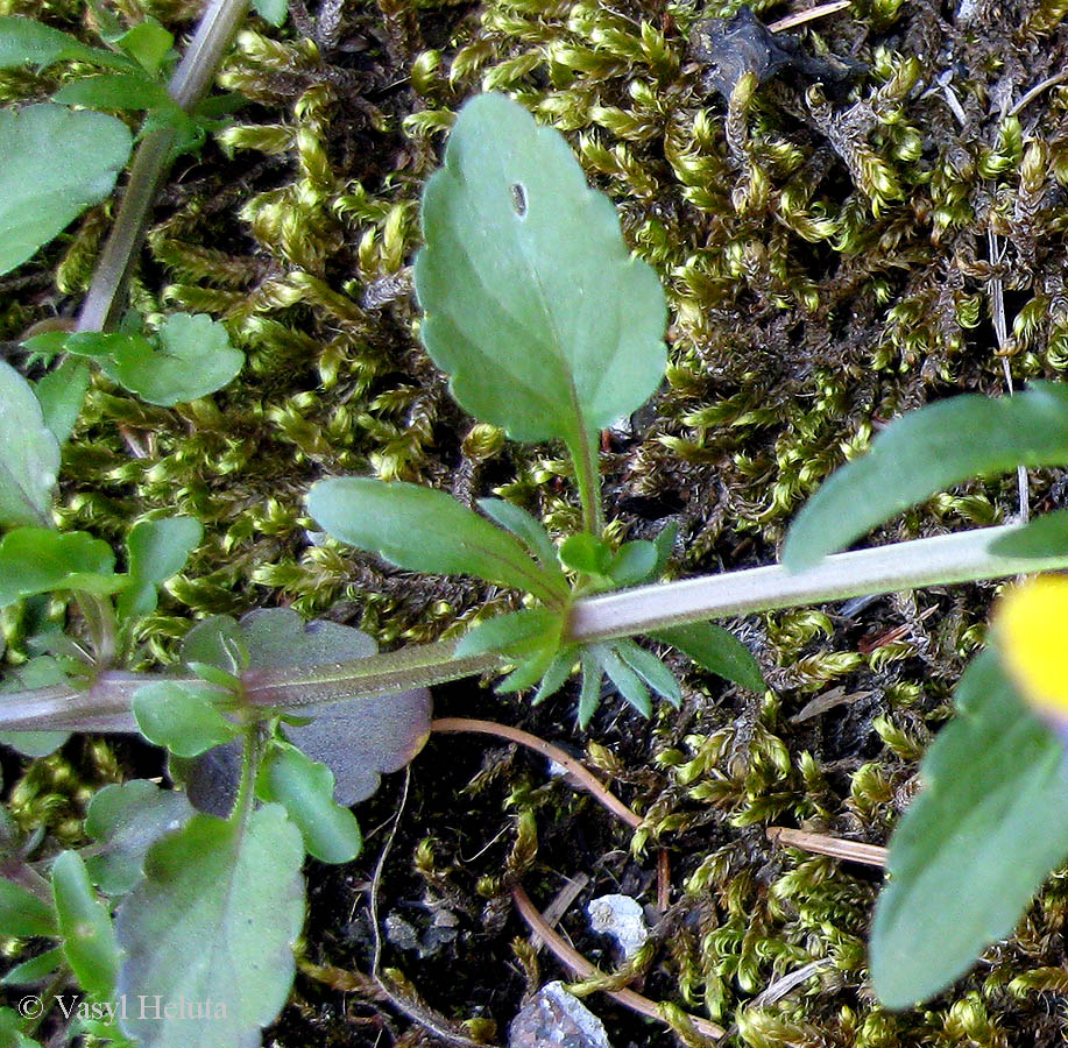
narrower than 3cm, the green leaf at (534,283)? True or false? True
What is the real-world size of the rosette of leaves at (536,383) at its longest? Around 4.3cm long.
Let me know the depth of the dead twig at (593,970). It's 12.7cm away.
